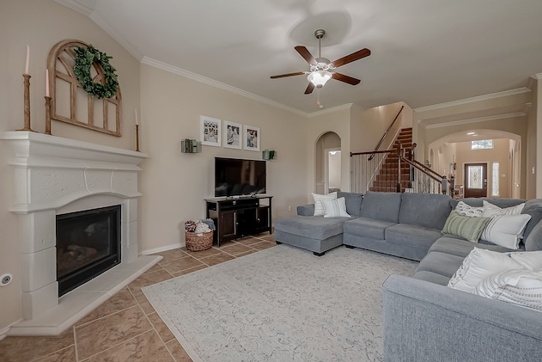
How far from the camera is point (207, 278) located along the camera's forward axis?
2711 mm

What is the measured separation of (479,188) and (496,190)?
624mm

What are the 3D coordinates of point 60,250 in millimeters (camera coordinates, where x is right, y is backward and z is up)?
(-1998, -2260, -661)

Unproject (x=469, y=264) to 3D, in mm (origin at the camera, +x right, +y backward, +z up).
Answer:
(1025, -1218, -431)

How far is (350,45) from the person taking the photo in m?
3.10

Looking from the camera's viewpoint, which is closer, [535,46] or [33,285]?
[33,285]

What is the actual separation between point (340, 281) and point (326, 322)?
2.65 feet

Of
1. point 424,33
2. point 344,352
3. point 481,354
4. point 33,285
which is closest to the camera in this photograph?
point 481,354

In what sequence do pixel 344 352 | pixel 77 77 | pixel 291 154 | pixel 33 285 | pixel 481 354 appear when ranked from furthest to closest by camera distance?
pixel 291 154, pixel 77 77, pixel 33 285, pixel 344 352, pixel 481 354

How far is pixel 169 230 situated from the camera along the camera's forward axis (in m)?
3.80

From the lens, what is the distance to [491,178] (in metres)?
11.4

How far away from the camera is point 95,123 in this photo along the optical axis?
8.75ft

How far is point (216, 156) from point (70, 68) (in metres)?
2.29

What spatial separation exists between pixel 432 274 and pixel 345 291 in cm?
90

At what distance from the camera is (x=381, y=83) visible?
4.41 meters

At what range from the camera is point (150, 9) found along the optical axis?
2490mm

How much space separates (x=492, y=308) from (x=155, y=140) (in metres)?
3.92

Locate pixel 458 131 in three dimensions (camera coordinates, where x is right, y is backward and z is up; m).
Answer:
(5.14, -6.49, 1.34)

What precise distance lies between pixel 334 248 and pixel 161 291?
2.53 m

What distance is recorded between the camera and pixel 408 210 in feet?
12.2

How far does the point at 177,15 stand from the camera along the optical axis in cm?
257

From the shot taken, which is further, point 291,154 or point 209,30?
point 291,154

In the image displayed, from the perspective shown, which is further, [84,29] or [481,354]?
[84,29]
